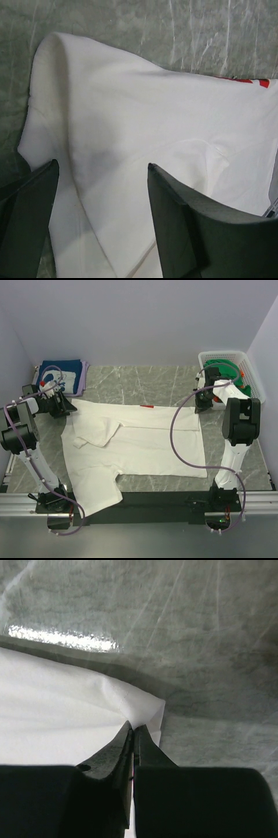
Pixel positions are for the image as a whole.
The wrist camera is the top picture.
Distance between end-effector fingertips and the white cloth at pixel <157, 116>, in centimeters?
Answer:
9.1
